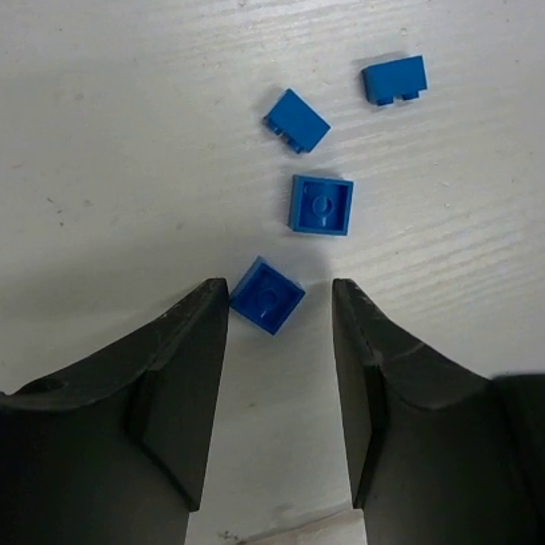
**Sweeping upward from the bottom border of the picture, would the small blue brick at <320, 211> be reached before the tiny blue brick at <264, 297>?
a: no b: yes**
a

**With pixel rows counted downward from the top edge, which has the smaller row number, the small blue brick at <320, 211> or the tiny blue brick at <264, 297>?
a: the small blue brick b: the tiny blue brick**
a

